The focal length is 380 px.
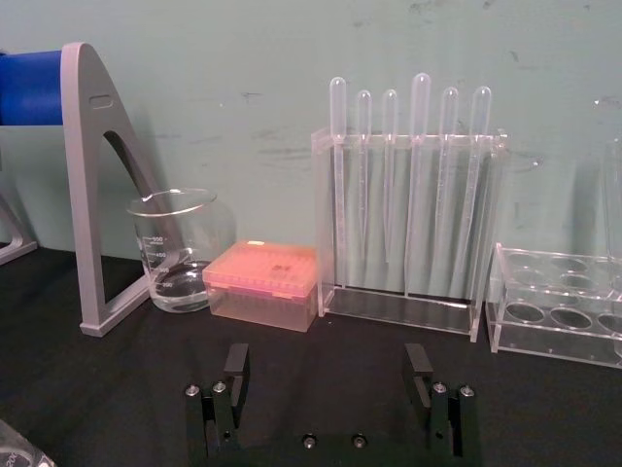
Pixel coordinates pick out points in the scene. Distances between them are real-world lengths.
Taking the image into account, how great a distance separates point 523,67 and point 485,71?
0.029 meters

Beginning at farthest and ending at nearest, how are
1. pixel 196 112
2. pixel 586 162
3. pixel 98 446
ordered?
pixel 196 112 > pixel 586 162 > pixel 98 446

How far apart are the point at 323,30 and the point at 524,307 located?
0.322 meters

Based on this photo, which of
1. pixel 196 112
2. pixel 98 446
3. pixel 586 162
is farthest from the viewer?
pixel 196 112

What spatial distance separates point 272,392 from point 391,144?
240mm

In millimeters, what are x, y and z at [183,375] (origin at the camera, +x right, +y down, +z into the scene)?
(-109, 123, 331)

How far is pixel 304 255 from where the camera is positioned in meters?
0.417

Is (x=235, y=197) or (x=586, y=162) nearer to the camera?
(x=586, y=162)

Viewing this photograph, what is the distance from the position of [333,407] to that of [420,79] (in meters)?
0.288

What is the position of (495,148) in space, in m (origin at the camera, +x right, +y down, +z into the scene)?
(0.163, -0.075, 0.333)

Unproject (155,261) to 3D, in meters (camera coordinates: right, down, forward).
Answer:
(-0.157, 0.028, 0.392)

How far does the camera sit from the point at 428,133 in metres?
0.356

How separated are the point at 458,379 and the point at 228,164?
1.058ft

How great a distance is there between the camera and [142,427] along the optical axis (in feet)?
0.929

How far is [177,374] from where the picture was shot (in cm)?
33.3

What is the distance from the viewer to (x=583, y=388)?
0.295m

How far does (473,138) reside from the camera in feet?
1.090

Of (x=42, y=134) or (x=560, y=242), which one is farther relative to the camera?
(x=42, y=134)

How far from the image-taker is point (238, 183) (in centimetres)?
45.1

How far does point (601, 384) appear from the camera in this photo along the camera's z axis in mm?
297

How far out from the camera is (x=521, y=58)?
315 mm

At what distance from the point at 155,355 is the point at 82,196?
0.544ft

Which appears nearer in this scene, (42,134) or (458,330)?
(458,330)
